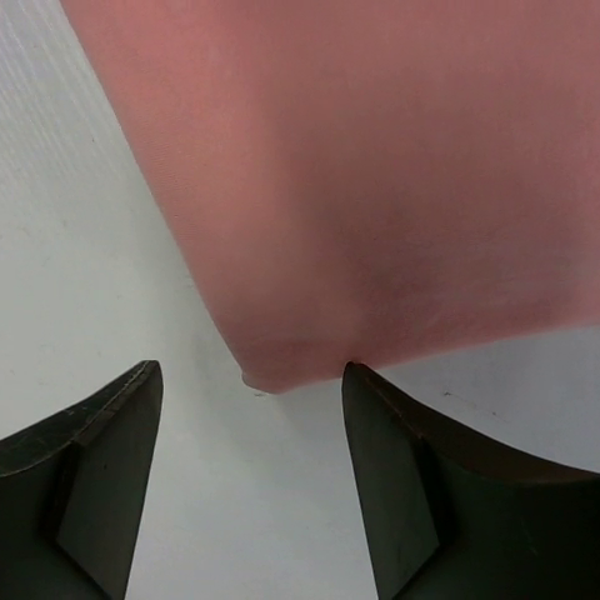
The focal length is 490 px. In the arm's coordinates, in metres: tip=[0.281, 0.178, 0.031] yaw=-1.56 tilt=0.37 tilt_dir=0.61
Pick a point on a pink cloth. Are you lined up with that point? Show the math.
Pink cloth: at (391, 180)
Going straight down, the gripper lands at: (263, 326)
Offset right in the image ~ 0.035 m
Offset up in the image ~ 0.053 m
Image right, in the arm's axes = (cos(yaw), sin(yaw)) = (cos(-1.56), sin(-1.56)) = (0.011, -1.000)
Image up, in the arm's axes = (-sin(yaw), cos(yaw)) = (1.000, 0.011)
Move = offset right * image right + offset up * image up = 0.035 * (0.011, -1.000) + 0.053 * (1.000, 0.011) = (0.053, -0.034) m
New position = tip + move = (0.281, 0.178) + (0.053, -0.034) = (0.334, 0.144) m
Distance to move = sqrt(0.053**2 + (-0.034)**2) = 0.063 m
Lined up (within 0.02 m)? 0.063 >= 0.02, so no
